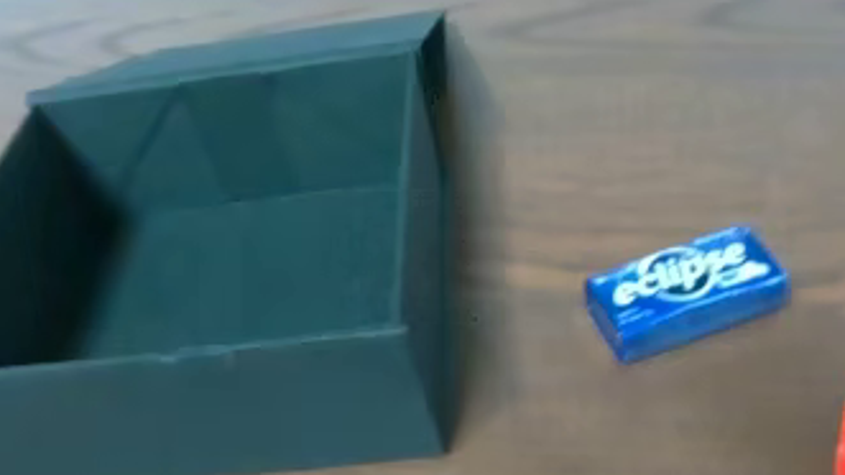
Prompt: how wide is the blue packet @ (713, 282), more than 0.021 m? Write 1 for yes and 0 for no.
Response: 1

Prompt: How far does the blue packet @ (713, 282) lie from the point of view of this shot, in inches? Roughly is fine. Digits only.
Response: 14

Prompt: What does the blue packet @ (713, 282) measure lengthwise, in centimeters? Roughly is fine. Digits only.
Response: 8

